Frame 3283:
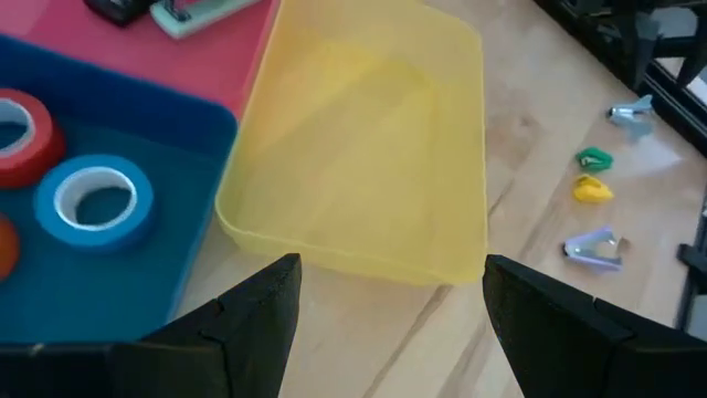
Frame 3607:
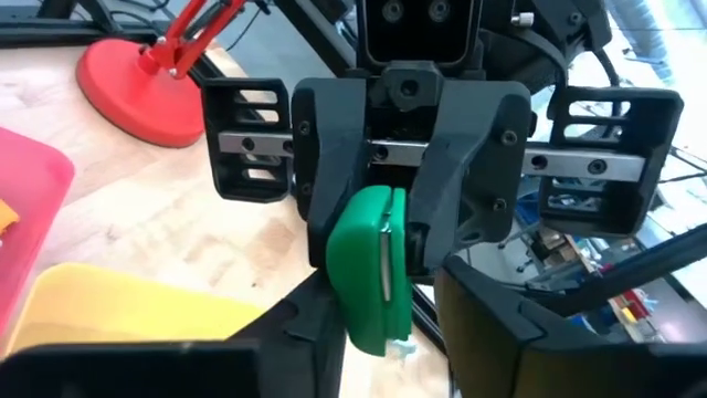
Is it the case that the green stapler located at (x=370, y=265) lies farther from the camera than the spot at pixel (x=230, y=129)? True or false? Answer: false
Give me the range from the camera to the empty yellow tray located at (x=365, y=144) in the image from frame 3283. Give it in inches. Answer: 13.2 inches
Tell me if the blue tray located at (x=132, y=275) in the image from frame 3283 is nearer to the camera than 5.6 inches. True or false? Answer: false
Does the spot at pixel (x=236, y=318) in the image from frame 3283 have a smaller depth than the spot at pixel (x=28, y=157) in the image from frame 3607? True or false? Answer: true
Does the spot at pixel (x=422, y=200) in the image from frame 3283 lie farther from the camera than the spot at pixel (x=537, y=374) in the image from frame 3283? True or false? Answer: true
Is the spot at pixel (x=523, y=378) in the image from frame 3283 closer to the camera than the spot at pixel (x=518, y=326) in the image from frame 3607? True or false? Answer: false
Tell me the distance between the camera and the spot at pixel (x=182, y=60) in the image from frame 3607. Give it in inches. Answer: 16.1 inches
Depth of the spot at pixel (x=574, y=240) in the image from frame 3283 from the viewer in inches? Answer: 14.2 inches
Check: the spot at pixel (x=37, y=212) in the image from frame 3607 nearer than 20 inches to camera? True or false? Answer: true
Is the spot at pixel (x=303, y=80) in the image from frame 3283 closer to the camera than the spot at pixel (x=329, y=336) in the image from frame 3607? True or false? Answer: false
